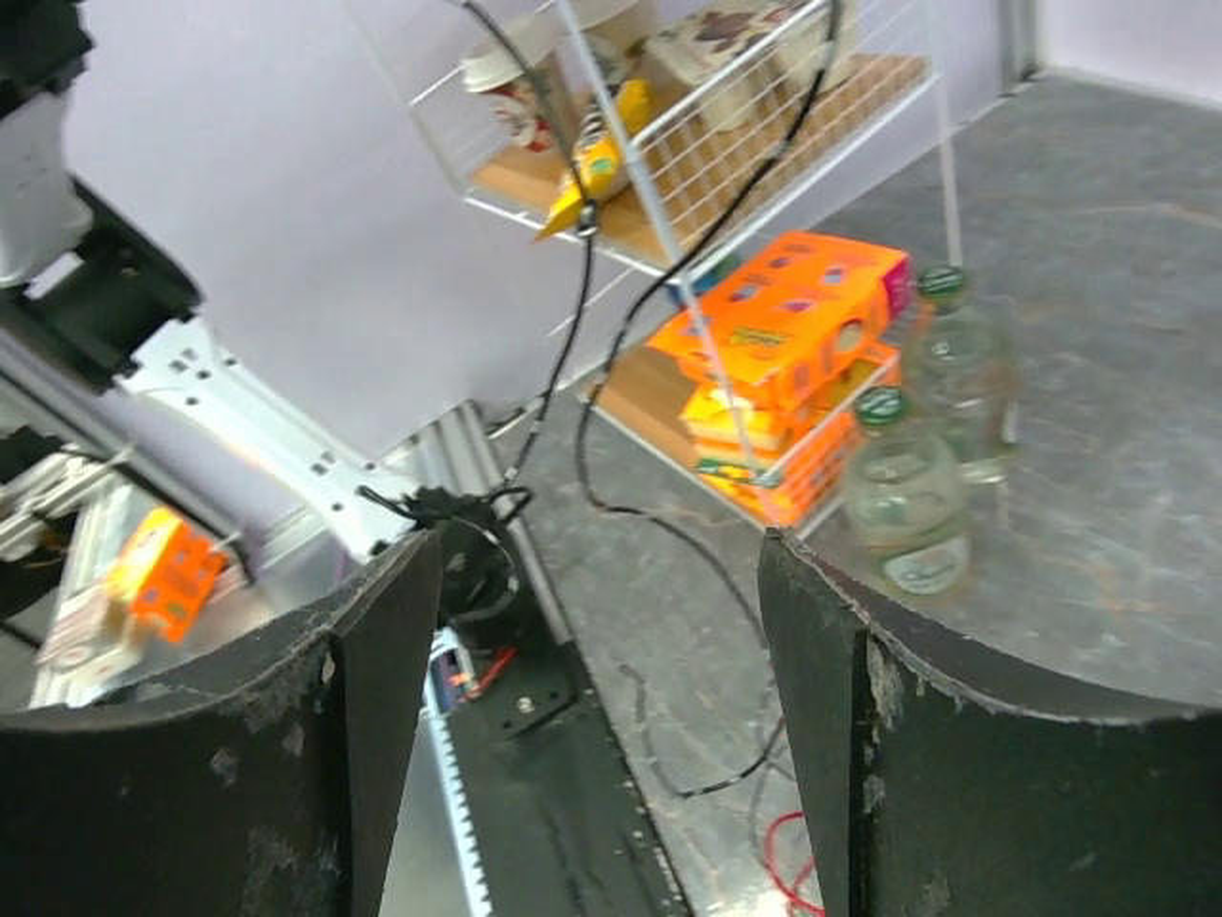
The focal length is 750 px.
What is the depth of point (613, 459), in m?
0.683
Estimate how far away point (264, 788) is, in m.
0.071
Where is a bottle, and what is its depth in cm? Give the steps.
Location: (902, 486)
Edges: (845, 497), (962, 485)
Apparent size = √((962 − 845)² + (497 − 485)²) = 118 px
Real size ≈ 6.2 cm
Distance = focal length × real size ÷ apparent size = 750 × 6.2 ÷ 118 = 39.4 cm
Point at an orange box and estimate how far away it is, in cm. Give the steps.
Location: (167, 568)
Edges: (136, 619), (194, 534)
Apparent size = √((194 − 136)² + (619 − 534)²) = 103 px
Real size ≈ 10.1 cm
Distance = focal length × real size ÷ apparent size = 750 × 10.1 ÷ 103 = 73.5 cm
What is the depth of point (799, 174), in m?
0.393
